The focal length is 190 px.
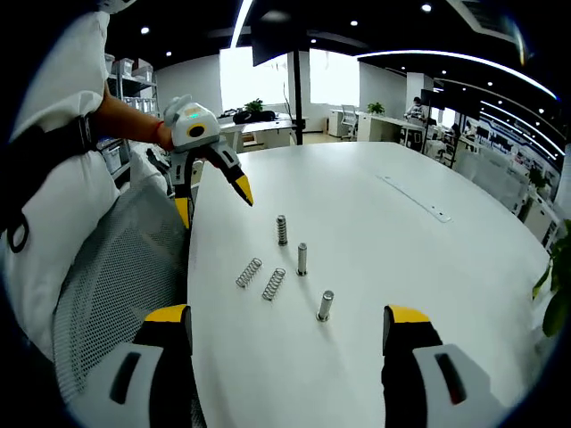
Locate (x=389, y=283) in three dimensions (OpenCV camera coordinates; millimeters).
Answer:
(155, 96, 251)

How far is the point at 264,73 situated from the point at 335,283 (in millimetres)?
4868

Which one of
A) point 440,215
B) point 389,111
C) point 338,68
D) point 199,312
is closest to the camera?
point 199,312

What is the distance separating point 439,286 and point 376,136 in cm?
403.8

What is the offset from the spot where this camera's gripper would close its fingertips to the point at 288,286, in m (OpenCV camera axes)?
(-0.004, 0.033, 0.135)

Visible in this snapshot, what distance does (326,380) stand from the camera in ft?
0.491

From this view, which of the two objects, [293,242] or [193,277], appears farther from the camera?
[293,242]

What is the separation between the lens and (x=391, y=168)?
2.091 feet

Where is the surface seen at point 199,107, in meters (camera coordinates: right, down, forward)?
(-0.129, -0.164, 0.214)

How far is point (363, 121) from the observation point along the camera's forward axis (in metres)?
3.394

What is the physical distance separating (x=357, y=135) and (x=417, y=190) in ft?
13.085

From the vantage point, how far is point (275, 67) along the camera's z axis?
134.53 inches

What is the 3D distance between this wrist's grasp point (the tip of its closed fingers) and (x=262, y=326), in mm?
117

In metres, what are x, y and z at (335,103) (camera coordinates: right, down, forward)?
(1.278, -3.247, 4.376)

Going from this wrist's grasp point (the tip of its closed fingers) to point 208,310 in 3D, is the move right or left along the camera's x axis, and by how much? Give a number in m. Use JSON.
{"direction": "left", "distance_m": 0.117}

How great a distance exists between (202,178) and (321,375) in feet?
2.148

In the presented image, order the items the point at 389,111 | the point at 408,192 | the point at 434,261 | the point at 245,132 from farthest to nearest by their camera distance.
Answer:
1. the point at 389,111
2. the point at 245,132
3. the point at 408,192
4. the point at 434,261

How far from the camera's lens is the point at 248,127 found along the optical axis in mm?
1034

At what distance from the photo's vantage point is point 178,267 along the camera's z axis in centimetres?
29.9

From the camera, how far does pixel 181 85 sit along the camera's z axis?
3.045 m

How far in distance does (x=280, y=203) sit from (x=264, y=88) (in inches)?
179.22

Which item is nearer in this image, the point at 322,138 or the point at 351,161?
the point at 351,161

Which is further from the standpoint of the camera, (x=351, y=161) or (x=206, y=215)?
(x=351, y=161)

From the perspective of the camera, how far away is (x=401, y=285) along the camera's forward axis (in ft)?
0.798

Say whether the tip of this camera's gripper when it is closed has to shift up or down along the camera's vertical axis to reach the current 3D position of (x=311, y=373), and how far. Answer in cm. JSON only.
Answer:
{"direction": "down", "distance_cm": 10.8}

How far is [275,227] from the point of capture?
0.372 metres

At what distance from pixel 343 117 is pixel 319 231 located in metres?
4.747
